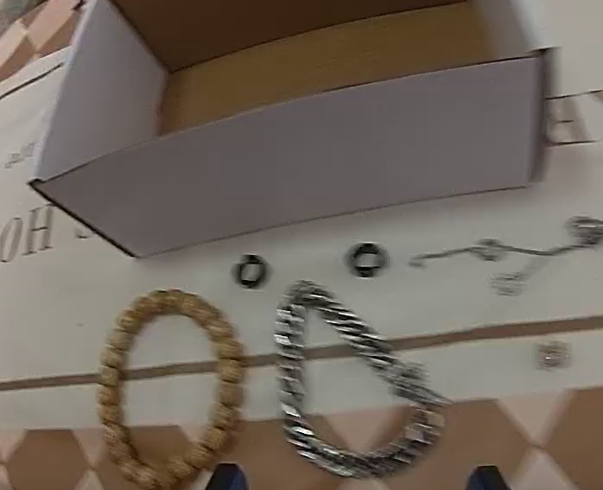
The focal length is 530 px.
**Ranking point <527, 32> and point <282, 200> by distance from the camera, which comes out farther?**
Of point <527, 32> and point <282, 200>, the one sitting further away is point <282, 200>.

**Estimate the camera's range to point <564, 387>.**
The image puts point <564, 387> at a depth of 15.9 centimeters.

**please estimate depth for point <572, 125>**
In this image, the depth of point <572, 125> is roughly 19.9 centimeters.

**Depth estimate for point <66, 339>, please.**
The camera sees point <66, 339> at a depth of 24.0 centimeters.

**For this image, determine the depth of point <50, 224>.**
The estimated depth of point <50, 224> from the camera is 27.7 centimeters.

